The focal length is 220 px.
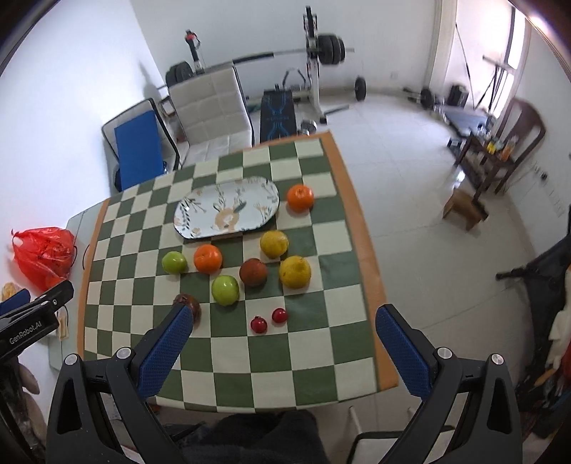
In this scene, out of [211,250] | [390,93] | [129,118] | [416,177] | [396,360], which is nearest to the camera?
[396,360]

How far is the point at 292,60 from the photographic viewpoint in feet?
5.201

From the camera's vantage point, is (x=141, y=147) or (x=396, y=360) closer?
(x=396, y=360)

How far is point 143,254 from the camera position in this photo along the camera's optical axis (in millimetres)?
510

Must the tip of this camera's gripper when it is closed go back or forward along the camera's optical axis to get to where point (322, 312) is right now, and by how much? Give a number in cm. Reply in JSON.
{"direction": "forward", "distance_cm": 27.2}

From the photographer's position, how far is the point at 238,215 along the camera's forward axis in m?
0.512

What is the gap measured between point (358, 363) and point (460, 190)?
53.45 inches

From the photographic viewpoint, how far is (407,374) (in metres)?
0.073

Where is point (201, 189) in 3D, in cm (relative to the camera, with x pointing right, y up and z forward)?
(-21.9, 13.9, 54.6)

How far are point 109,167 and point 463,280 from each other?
2.299 m

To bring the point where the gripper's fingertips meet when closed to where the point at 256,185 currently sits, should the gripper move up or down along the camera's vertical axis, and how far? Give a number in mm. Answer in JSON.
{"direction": "up", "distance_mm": 177}

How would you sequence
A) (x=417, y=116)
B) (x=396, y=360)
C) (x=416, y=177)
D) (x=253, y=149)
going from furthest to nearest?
(x=417, y=116) → (x=416, y=177) → (x=253, y=149) → (x=396, y=360)

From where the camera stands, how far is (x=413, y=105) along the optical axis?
1.863 m

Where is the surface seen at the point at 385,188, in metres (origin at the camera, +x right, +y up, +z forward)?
(0.696, 0.369, 1.366)

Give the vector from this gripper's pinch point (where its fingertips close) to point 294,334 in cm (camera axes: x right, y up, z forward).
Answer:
(2.0, -13.8, 26.0)

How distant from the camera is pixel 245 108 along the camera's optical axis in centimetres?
104.2

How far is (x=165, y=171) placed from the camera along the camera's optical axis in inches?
42.36

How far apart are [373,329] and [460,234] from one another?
4.293ft

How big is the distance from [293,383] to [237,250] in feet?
0.989

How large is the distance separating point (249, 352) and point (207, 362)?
0.094 metres

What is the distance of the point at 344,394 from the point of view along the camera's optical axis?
12.74 inches

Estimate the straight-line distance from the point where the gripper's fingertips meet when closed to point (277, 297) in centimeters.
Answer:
30.5

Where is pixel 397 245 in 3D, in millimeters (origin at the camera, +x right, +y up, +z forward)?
(668, -19, 1178)

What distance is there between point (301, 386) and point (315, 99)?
2.186 m

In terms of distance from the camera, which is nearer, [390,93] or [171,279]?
[171,279]

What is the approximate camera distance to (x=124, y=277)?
48.6cm

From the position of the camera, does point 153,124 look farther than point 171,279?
Yes
